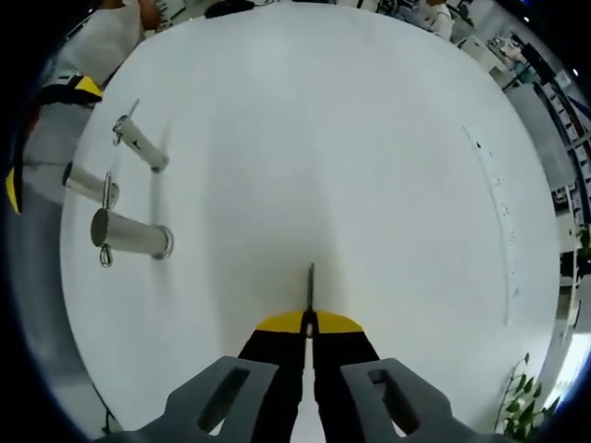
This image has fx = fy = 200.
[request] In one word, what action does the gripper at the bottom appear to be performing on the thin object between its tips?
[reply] Holding
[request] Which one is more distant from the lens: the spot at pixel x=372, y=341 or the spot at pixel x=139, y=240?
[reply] spot at pixel x=372, y=341
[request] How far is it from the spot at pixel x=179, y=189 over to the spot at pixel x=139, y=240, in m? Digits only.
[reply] 0.05
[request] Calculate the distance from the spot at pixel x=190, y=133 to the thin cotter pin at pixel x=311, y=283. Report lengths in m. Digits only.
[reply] 0.16
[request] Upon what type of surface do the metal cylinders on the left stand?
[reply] On a white table
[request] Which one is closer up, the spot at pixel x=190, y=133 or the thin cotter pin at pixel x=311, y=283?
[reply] thin cotter pin at pixel x=311, y=283
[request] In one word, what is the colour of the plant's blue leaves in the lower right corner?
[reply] Green
